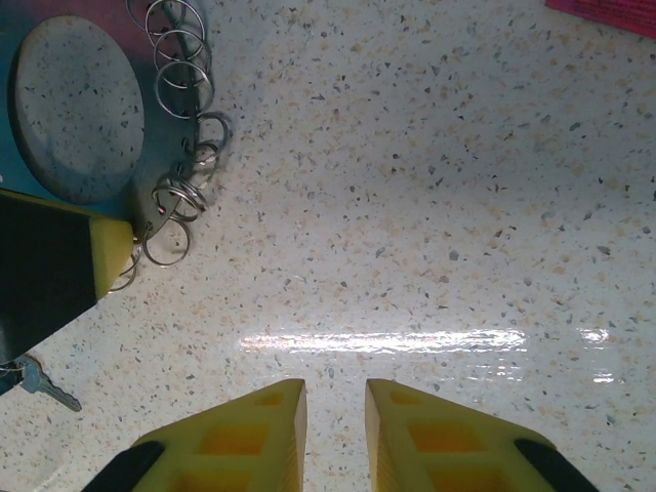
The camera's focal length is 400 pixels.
[request] When you look at this photo, can you tell me which of the two, the spot at pixel x=37, y=236 or the spot at pixel x=527, y=387, is positioned farther away from the camera that took it?
[reply] The spot at pixel x=527, y=387 is the more distant one.
[request] Need depth of the spot at pixel x=231, y=418 from the camera.
[reply] Roughly 7.1 cm from the viewpoint.
[request] For this image, determine the depth of the spot at pixel x=441, y=207.
[reply] Estimated at 15.2 cm.
[request] Is distance camera to the spot at pixel x=65, y=172 smaller than 9.2 cm? (yes/no)
[reply] No
[request] which is deeper the spot at pixel x=469, y=93 or the spot at pixel x=93, y=444
[reply] Farther: the spot at pixel x=93, y=444
[request] distance the spot at pixel x=93, y=444 and the spot at pixel x=37, y=236
[reply] My estimate is 17.8 cm.
